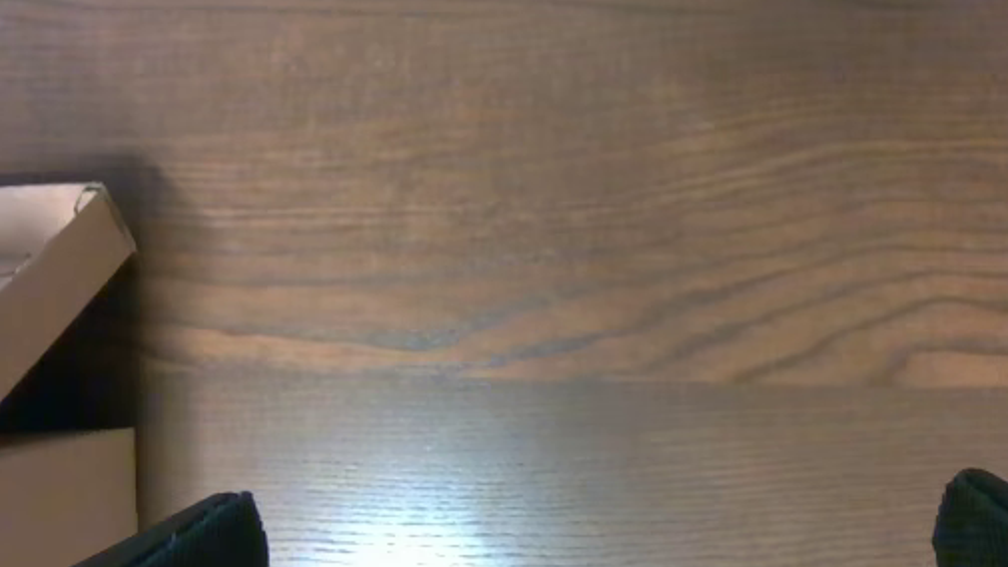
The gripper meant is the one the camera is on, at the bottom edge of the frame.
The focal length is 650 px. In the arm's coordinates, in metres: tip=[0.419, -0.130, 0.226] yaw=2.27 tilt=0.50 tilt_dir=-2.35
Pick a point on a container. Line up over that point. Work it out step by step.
Container: at (30, 288)
Where the gripper would land: (606, 403)
Error right in the image: about -0.254 m
Error up in the image: about 0.053 m
Image right, in the arm's axes = (cos(yaw), sin(yaw)) = (cos(2.27), sin(2.27)) = (-0.644, 0.765)
Image up, in the arm's axes = (-sin(yaw), cos(yaw)) = (-0.765, -0.644)
Move = error right * image right + error up * image up = -0.254 * (-0.644, 0.765) + 0.053 * (-0.765, -0.644) = (0.123, -0.228) m
Target = tip + move = (0.419, -0.130) + (0.123, -0.228) = (0.542, -0.358) m
Length of the move = sqrt(0.123^2 + (-0.228)^2) = 0.259 m
Already lined up (within 0.02 m)? 0.259 >= 0.02, so no
